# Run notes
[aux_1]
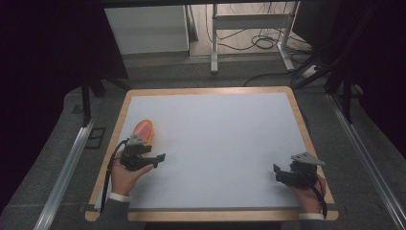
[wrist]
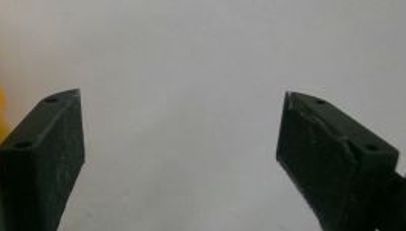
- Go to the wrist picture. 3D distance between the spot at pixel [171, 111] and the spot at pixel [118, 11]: 7.7 centimeters
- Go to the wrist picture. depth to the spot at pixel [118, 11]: 20.5 centimeters
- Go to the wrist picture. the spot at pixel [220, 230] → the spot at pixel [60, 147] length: 9.6 centimeters
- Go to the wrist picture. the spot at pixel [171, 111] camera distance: 18.2 centimeters
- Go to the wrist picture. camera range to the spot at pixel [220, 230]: 15.8 centimeters
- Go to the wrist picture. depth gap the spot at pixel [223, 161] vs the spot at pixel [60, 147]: 8.8 centimeters
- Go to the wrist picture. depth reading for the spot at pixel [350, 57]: 23.4 centimeters
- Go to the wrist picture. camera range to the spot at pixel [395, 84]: 23.1 centimeters
